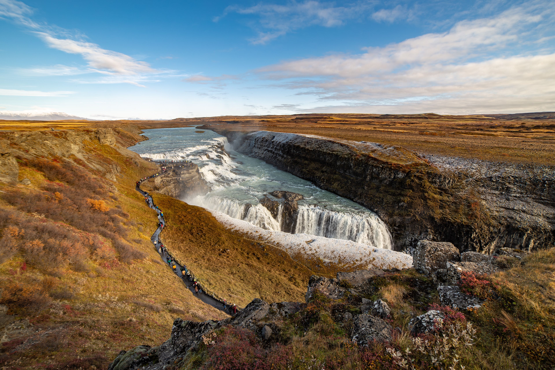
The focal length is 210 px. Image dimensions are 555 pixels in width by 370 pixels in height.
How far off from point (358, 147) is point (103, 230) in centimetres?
4859

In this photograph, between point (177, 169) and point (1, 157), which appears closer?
point (1, 157)

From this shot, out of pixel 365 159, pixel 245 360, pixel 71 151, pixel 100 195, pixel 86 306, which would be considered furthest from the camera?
pixel 365 159

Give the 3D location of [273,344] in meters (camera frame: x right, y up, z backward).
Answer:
(-0.12, -5.32, -6.88)

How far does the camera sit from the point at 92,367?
8.57 metres

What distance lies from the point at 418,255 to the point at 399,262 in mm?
17122

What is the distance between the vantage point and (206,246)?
26656 mm

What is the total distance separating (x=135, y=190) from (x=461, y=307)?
43.3m

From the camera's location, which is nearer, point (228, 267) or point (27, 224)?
point (27, 224)

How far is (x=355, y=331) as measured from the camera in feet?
21.1

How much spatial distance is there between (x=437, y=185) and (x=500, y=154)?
20246mm

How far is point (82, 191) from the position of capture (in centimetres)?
2375

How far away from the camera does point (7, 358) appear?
7.59 meters

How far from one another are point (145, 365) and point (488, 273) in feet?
45.4

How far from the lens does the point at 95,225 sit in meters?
19.8

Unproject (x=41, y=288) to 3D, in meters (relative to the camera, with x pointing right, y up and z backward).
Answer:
(-12.83, -5.66, -11.18)

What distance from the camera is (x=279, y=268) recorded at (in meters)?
24.5

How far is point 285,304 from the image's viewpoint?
9539mm

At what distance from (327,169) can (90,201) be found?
41.1 metres

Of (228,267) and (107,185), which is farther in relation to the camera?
(107,185)

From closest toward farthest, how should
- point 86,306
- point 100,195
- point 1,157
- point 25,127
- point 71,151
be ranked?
point 86,306 → point 1,157 → point 100,195 → point 71,151 → point 25,127

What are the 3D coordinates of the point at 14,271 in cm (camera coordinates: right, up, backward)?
(-1451, -475, -1133)

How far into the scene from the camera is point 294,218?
109 ft
